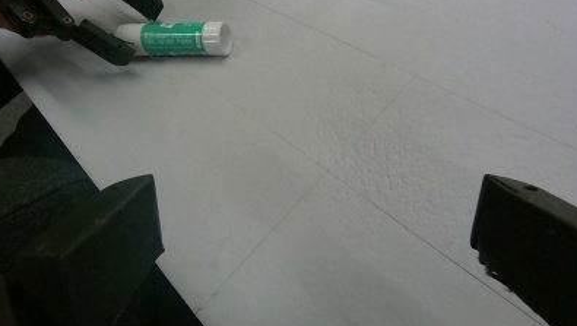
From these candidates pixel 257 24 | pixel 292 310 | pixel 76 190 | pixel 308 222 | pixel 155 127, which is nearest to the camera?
pixel 292 310

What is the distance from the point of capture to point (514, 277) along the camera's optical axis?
0.257 ft

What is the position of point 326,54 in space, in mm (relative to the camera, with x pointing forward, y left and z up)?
(241, -29, 82)

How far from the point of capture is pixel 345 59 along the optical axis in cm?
23.6

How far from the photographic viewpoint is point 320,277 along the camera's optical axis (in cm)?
16.6

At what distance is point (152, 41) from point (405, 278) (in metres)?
0.250

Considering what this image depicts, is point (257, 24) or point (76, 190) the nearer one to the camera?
point (76, 190)

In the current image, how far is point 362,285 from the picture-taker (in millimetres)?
161

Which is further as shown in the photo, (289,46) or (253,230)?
(289,46)

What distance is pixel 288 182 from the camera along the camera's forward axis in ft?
0.643

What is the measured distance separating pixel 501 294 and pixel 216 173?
0.168 metres

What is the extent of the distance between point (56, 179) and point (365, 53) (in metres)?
0.238

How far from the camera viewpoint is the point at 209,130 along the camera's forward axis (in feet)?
0.744

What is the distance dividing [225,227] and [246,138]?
0.063 metres

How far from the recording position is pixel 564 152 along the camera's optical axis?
0.174 metres

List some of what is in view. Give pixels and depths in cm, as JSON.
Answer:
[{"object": "stick", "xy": [177, 37], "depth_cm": 24.9}]

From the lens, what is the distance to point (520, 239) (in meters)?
0.076

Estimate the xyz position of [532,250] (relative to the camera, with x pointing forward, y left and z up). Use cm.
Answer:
(7.3, -5.6, -2.0)
